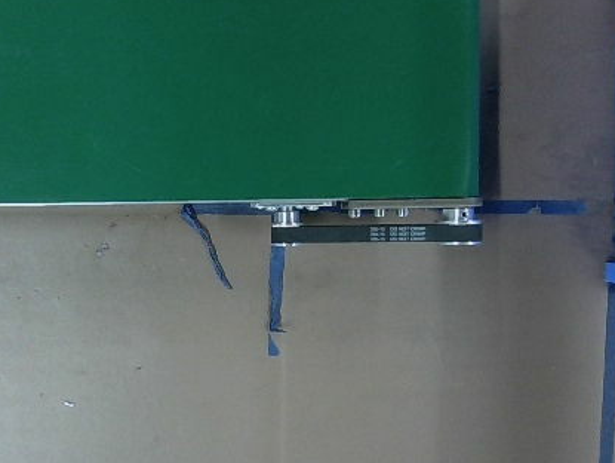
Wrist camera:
### Compute the depth of the spot at (30, 177) in camera coordinates. [cm]
37.6 centimetres.

### Compute the depth of the spot at (554, 24) in camera coordinates. [cm]
48.7 centimetres.

### Compute the depth of the spot at (33, 199) in camera coordinates. [cm]
37.6 centimetres.

### Compute the depth of the spot at (51, 278) in camera coordinates. [cm]
44.7 centimetres.

### Compute the depth of the spot at (414, 134) in camera coordinates. [cm]
40.5 centimetres.

### Compute the depth of the spot at (483, 123) in camera coordinates. [cm]
48.2 centimetres.

